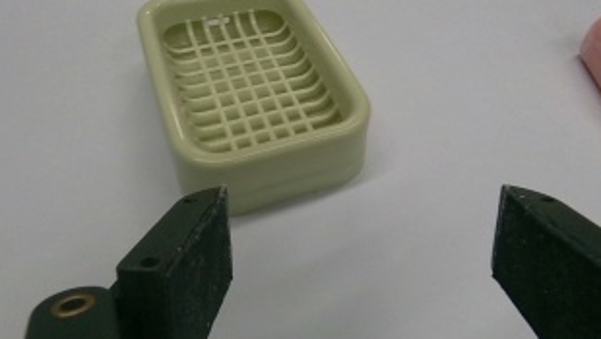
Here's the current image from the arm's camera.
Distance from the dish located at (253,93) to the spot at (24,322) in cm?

13.0

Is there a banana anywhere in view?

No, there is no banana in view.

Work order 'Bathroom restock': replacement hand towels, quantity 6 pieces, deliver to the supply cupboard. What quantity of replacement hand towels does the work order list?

6 pieces

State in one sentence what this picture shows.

A pale green soap dish with a grid insert sits on a light surface in front of two dark gripper fingers.

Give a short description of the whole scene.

A pale green, rounded rectangular dish with a slatted grid inside rests on a plain, light grey-white surface. Two dark gripper fingers reach in from the lower left and lower right. Part of a pink object shows at the right edge.

